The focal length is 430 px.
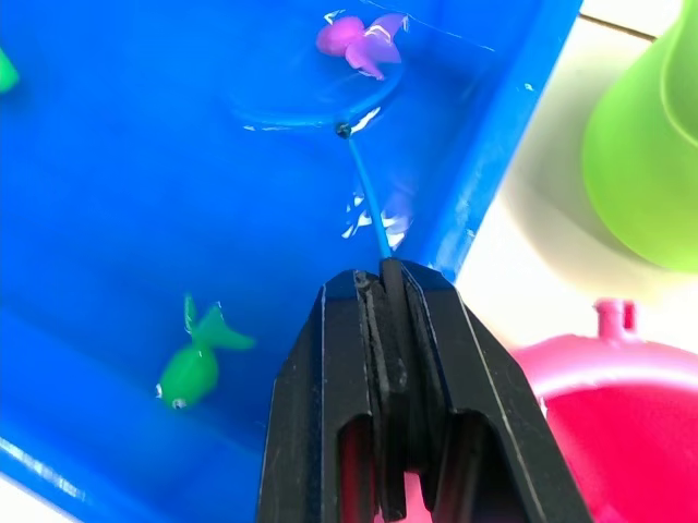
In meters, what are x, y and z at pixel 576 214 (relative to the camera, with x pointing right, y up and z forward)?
(0.101, 0.019, 0.189)

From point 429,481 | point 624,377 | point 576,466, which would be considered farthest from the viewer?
point 576,466

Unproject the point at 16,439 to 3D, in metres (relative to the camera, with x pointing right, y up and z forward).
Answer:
(-0.075, -0.041, 0.095)

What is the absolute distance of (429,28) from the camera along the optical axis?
182 millimetres

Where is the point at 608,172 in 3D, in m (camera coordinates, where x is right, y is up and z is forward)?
(0.107, 0.035, 0.175)

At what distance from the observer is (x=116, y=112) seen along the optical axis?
18.6 cm

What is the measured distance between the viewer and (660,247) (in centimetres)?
17.2

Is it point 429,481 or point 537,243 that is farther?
point 537,243

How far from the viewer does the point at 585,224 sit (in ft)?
0.618

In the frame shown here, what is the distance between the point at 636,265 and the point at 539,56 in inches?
4.50

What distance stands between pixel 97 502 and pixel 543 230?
18.3cm

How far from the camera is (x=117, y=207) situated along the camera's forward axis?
177mm

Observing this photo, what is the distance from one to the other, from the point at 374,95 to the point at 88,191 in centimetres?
12.8

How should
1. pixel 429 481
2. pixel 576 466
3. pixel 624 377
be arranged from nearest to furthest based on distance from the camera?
pixel 429 481
pixel 624 377
pixel 576 466

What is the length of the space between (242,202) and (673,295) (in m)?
0.190

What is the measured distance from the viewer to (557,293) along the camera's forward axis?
0.610ft

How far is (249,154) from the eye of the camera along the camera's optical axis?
0.597 feet

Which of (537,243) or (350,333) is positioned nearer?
(350,333)

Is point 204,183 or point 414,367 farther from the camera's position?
point 204,183

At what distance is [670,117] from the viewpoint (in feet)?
0.434

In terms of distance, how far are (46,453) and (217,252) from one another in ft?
0.301

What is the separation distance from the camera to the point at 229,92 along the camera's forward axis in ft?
0.614

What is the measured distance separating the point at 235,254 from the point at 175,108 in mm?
72
